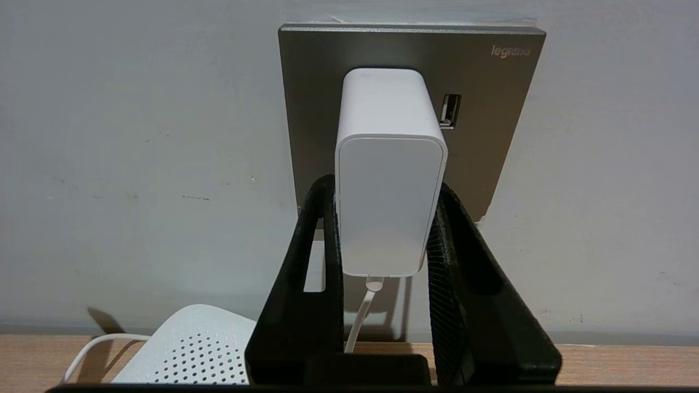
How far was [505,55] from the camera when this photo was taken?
118 mm

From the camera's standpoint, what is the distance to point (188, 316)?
8.22 inches

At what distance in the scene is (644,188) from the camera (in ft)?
0.570

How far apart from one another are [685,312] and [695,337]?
1.8 cm

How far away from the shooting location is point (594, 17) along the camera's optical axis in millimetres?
125

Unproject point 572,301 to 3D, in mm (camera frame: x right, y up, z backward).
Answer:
(143, -65, -226)

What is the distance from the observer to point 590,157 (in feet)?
0.530

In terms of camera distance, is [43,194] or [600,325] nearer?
[43,194]

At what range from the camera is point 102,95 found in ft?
0.450

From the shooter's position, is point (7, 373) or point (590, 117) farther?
point (7, 373)

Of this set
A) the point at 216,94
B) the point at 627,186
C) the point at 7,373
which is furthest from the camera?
the point at 7,373

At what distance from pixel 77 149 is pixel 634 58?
0.231 meters

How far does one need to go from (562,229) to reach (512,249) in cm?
2.8

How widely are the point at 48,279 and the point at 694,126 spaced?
33.7 cm

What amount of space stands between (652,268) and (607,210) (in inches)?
2.63

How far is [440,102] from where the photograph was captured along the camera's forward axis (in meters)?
0.130

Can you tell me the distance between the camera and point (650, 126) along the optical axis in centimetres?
15.3

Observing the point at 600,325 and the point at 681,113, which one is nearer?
the point at 681,113

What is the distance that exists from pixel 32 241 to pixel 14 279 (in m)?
0.039

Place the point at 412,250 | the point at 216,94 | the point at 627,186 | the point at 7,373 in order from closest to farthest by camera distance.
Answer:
the point at 412,250, the point at 216,94, the point at 627,186, the point at 7,373

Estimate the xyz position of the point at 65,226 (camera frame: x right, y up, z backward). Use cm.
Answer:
(-14.5, -1.3, -17.7)

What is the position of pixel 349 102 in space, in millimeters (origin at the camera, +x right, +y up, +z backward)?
(0, 29, -103)

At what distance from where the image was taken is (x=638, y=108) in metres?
0.147
